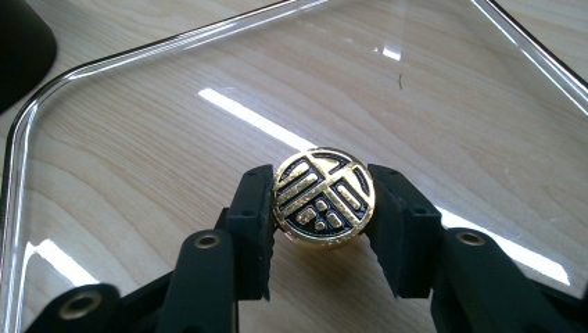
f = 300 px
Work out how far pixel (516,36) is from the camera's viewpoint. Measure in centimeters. About 16.2 centimeters.
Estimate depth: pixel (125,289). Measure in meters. About 0.116 meters.
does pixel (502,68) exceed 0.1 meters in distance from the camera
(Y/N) Y.
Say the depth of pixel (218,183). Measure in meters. About 0.134 meters.
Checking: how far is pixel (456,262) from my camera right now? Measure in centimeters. About 6.0 centimeters.
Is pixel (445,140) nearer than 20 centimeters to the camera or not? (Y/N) Y.
